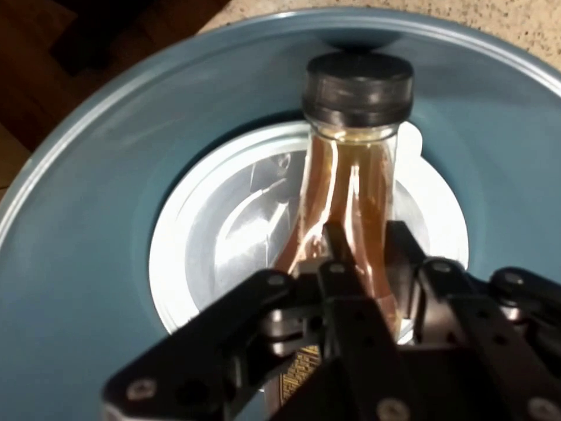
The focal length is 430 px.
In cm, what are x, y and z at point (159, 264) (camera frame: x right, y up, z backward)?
(-6.7, -3.0, -23.8)

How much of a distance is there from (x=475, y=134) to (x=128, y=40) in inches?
40.33

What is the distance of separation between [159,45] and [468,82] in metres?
1.008

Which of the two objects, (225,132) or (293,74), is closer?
(293,74)

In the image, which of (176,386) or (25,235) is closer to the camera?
(176,386)

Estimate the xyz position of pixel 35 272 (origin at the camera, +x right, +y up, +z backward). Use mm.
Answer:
(-98, -25, -174)

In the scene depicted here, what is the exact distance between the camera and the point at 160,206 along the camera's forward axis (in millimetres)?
230

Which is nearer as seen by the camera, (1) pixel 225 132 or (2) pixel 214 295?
(1) pixel 225 132

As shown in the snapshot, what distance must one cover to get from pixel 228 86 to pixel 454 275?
11.6cm

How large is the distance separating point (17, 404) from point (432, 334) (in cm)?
16.3

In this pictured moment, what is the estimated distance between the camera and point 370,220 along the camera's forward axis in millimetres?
166

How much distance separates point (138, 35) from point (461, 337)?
3.674ft

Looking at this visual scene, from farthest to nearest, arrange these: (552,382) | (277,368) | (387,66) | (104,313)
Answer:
(104,313) > (387,66) > (277,368) > (552,382)

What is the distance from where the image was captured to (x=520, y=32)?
0.264 metres

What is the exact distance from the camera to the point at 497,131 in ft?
0.676

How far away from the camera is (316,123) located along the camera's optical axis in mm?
163

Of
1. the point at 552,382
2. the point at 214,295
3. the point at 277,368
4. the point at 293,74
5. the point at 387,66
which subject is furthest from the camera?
the point at 214,295

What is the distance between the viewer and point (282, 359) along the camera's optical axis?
12.2 centimetres

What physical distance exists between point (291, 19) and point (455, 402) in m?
0.123

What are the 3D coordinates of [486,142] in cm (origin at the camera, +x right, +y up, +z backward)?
(10.5, 3.4, -21.6)

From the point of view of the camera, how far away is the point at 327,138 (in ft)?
0.537

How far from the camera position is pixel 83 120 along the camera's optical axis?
5.94 inches

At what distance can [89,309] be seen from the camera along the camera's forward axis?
0.679ft
